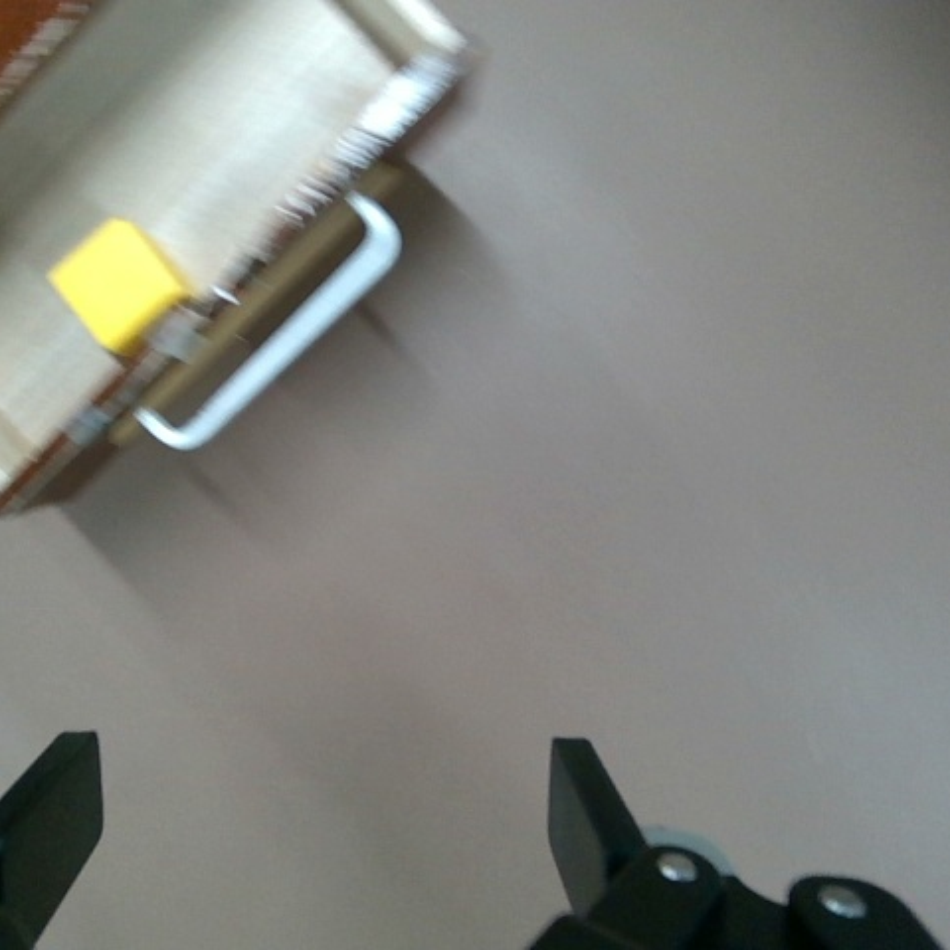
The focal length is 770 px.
**Which object has less sideways clearance from the picture's right border, the block at pixel (117, 285) or the handle?**
The handle.

**If I tell you to grab whichever is farther left in the image, which do you take, the handle or the block at pixel (117, 285)?**
The block.

